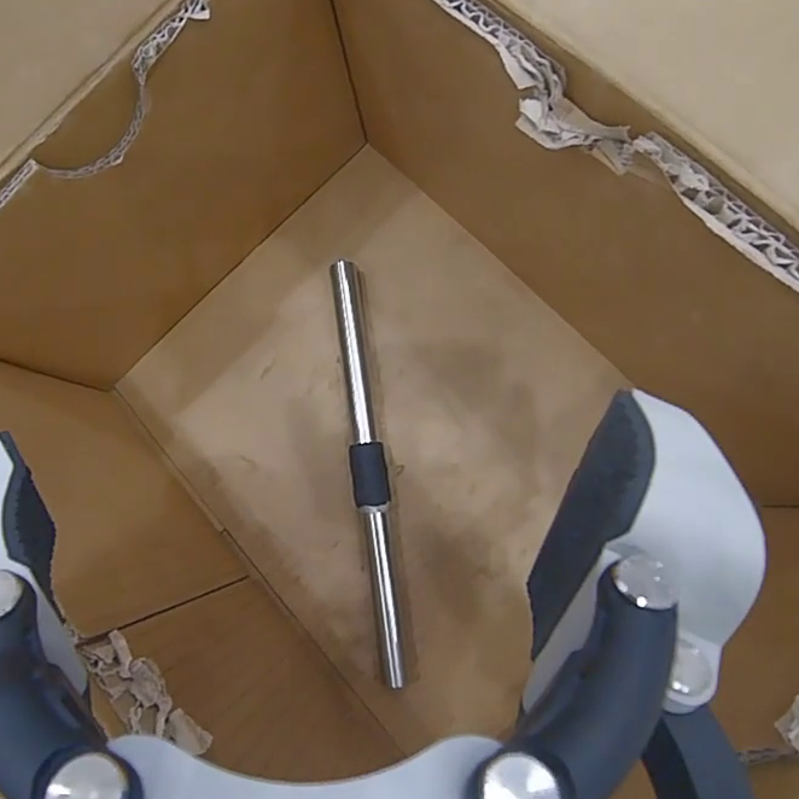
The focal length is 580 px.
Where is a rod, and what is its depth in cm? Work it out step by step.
Position in the image: (367, 455)
Endpoints: (339, 261), (399, 688)
Size in the image = √((399 − 339)² + (688 − 261)²) = 431 px
Actual size ≈ 23.0 cm
Depth = focal length × actual size / size in the image = 580 × 23.0 / 431 = 31.0 cm
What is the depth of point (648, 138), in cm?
16.9
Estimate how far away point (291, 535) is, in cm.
32.9
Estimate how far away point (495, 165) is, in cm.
24.4
